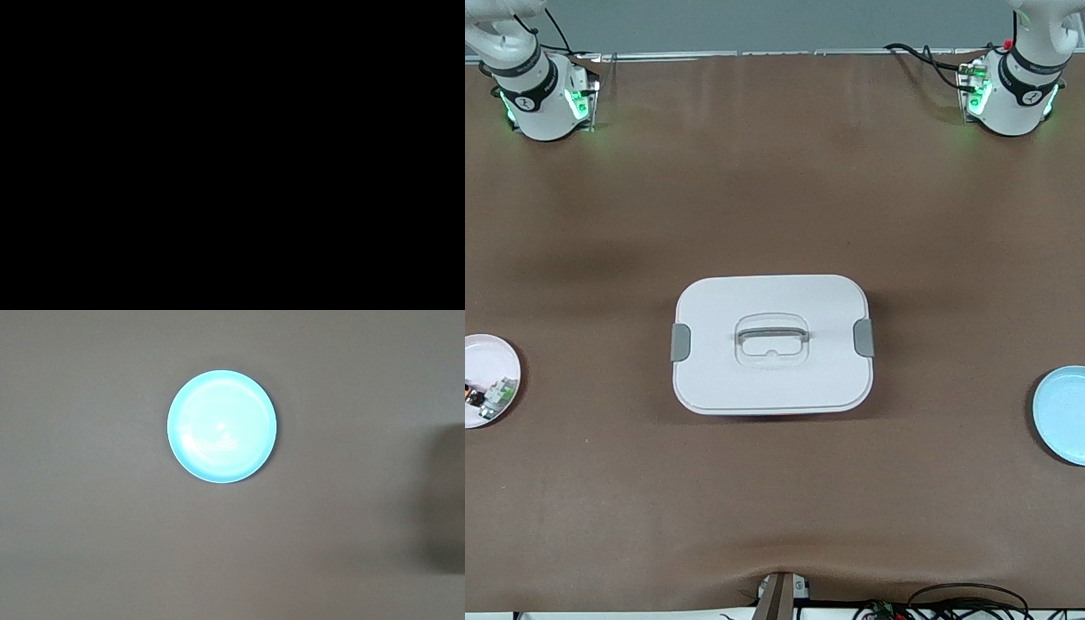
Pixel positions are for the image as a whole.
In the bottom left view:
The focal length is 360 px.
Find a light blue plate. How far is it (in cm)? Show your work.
Location: (222, 426)
Edges: (221, 370), (221, 483)
Size in pixels = 483 - 370 = 113 px
True size ~ 18.6 cm
Depth = focal length * true size / size in pixels = 360 * 18.6 / 113 = 59.3 cm
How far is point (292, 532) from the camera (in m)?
0.64
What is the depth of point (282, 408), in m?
0.61
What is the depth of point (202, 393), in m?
0.60
